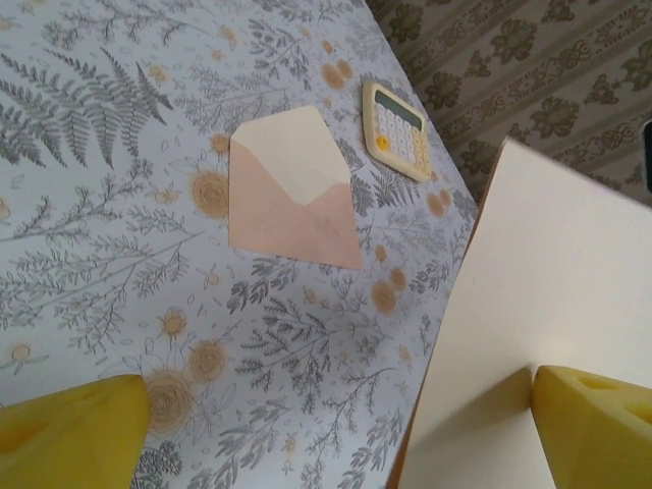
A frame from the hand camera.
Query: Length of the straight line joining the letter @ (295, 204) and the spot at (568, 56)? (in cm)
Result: 50.8
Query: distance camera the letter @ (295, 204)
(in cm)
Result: 41.3
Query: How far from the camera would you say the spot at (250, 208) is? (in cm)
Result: 37.3
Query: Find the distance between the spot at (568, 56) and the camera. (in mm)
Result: 602
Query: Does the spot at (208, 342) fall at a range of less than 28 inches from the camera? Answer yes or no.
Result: yes
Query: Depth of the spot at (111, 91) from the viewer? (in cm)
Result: 32.0
